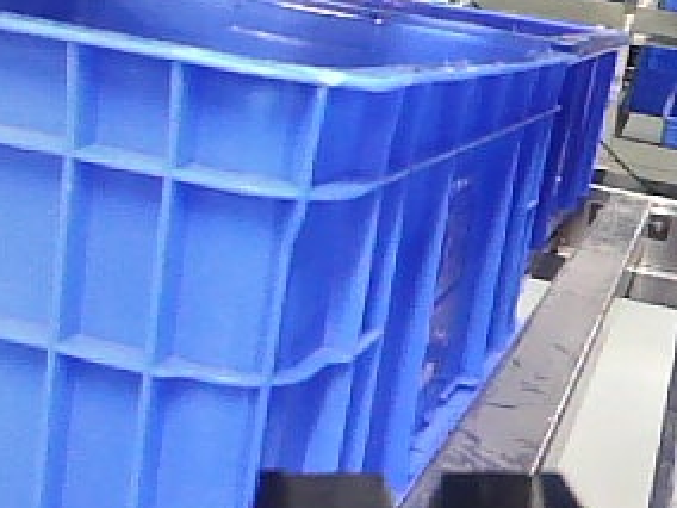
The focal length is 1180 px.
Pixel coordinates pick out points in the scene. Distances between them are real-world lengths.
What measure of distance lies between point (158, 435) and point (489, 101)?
0.613ft

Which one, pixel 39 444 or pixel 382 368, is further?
pixel 382 368

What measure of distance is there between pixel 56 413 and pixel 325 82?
10.6 centimetres

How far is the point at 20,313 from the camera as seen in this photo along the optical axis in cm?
29.5

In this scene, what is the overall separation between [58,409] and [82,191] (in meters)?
0.06

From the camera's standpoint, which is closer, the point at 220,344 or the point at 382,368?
the point at 220,344

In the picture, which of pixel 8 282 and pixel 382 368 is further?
pixel 382 368

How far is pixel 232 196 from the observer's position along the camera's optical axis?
0.27 metres

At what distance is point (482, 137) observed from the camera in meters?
0.42

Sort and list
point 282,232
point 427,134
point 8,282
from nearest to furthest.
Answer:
1. point 282,232
2. point 8,282
3. point 427,134

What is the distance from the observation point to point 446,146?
0.37 metres

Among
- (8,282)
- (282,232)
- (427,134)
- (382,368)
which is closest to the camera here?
(282,232)

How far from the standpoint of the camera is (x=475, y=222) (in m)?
0.47

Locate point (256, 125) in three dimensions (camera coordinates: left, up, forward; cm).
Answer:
(1.8, 2.9, 26.5)

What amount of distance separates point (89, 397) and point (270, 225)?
6.5 cm

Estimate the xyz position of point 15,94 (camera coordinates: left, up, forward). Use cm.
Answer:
(7.5, 3.7, 27.8)

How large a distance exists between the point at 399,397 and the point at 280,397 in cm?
11.3

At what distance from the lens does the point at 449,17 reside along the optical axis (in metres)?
0.68

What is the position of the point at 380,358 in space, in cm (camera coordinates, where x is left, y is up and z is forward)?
(-1.3, -3.2, 35.7)

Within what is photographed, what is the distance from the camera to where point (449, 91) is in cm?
35.2

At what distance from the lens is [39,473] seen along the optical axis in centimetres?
29.6

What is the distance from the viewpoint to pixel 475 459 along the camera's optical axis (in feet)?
1.43

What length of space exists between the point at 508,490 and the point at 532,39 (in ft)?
1.82
